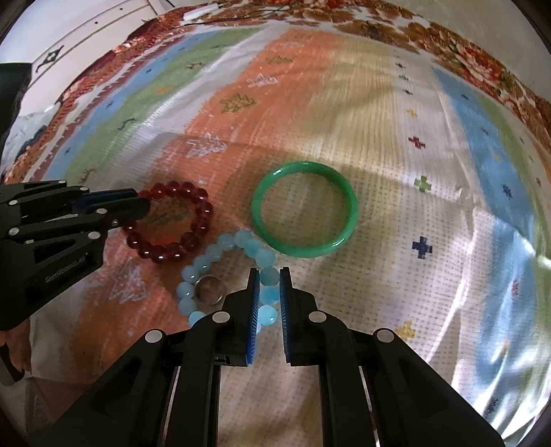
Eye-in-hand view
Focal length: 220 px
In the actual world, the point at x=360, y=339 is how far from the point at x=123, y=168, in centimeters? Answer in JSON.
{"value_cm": 23.6}
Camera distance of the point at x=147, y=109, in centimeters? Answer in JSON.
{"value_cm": 22.2}
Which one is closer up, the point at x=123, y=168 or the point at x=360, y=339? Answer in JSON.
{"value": "point at x=360, y=339"}
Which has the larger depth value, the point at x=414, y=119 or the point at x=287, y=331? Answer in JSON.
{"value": "point at x=414, y=119"}
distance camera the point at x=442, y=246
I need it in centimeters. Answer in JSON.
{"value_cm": 12.3}
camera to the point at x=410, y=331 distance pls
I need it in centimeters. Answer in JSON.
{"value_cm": 10.4}
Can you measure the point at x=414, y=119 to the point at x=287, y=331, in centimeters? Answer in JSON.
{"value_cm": 24.2}
